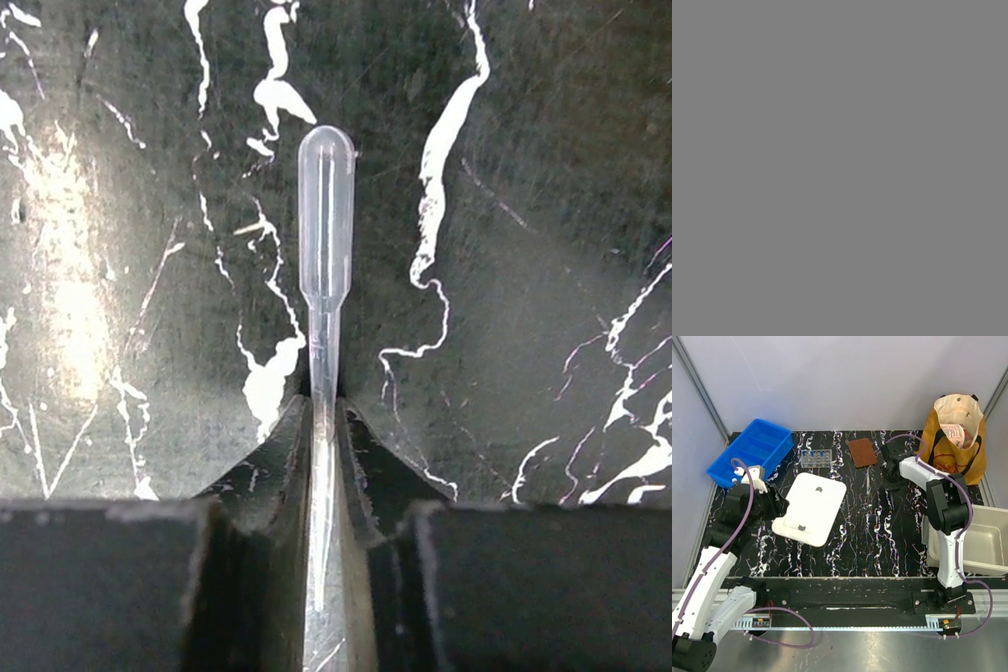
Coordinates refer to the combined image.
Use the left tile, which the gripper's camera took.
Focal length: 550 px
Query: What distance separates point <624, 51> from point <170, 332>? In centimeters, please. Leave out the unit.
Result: 12.2
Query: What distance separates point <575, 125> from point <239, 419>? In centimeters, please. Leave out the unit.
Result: 11.1
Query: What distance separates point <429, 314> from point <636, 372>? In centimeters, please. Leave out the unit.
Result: 6.5
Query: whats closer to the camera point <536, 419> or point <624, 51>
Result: point <624, 51>
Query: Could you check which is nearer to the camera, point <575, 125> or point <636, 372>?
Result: point <575, 125>
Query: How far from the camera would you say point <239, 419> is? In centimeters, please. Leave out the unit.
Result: 15.2
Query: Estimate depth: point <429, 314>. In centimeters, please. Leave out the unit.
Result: 14.2
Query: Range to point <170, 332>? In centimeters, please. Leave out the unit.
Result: 13.9
